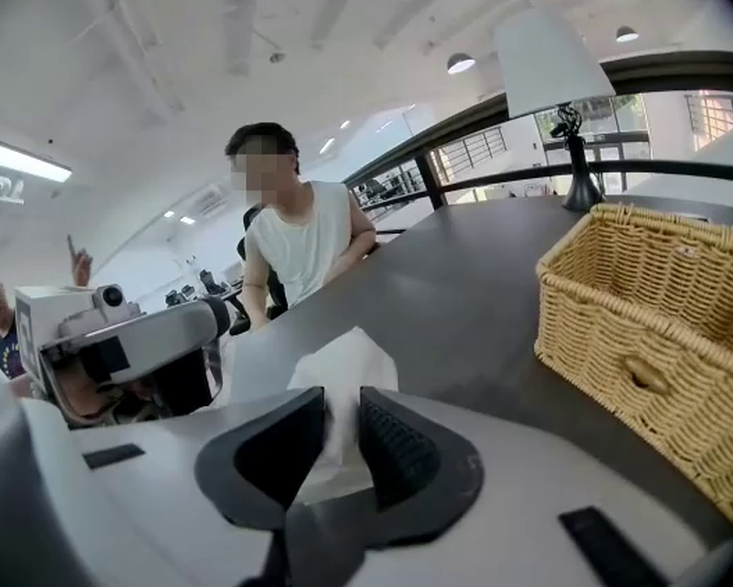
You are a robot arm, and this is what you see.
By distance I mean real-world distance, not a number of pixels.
As the crow flies, the spot at pixel column 388, row 296 to the spot at pixel column 167, row 344 is 30.9 cm.
Between the spot at pixel column 167, row 344 and the spot at pixel column 342, row 290, the one more in the foreground is the spot at pixel column 167, row 344.
From the lens, the spot at pixel column 388, row 296 is about 35.6 cm away.
The z-distance from the camera to the spot at pixel column 291, row 189 is 57.0 cm.
From where the picture was taken, the spot at pixel column 264, row 386 is about 28.5 cm away.
The 3D distance between the spot at pixel column 342, row 290 and the spot at pixel column 270, row 210 comes to 39.7 cm.
For the spot at pixel column 502, row 319 versus the spot at pixel column 270, row 210, the deeper object is the spot at pixel column 270, row 210.
The actual distance between the spot at pixel column 502, row 319 and the spot at pixel column 291, row 189 is close to 61.9 cm.
